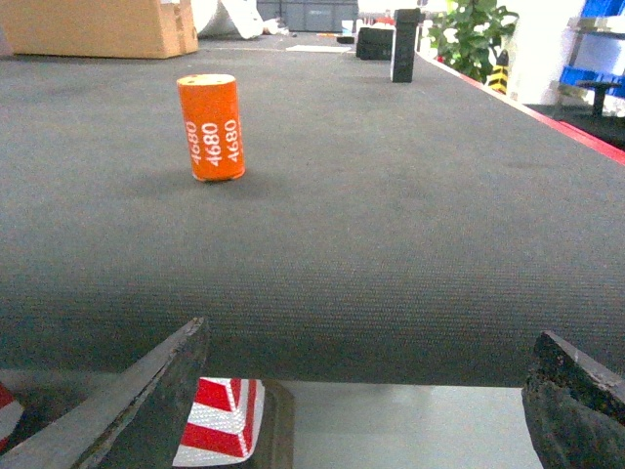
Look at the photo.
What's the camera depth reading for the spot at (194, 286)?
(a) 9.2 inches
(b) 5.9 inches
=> a
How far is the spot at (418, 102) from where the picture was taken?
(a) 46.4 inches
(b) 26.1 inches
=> b
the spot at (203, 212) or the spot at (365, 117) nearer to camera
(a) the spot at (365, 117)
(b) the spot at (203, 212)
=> b
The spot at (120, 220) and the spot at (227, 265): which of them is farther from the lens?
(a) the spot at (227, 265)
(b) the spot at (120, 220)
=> b
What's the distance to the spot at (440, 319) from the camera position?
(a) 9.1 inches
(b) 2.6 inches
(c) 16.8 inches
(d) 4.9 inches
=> a
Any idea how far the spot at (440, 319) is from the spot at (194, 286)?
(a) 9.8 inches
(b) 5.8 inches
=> b
